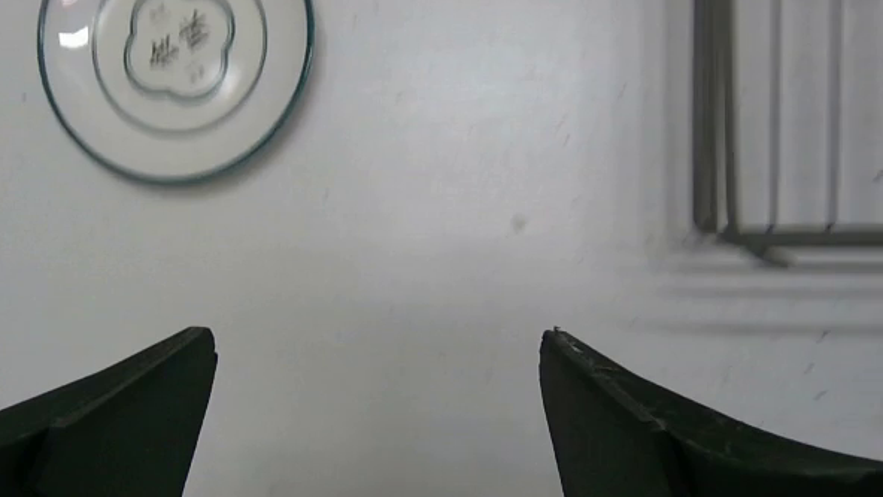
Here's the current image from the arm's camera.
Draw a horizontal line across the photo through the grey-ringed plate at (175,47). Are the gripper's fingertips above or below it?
below
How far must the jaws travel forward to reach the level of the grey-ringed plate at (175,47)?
around 272mm
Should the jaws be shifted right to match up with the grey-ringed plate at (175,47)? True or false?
false
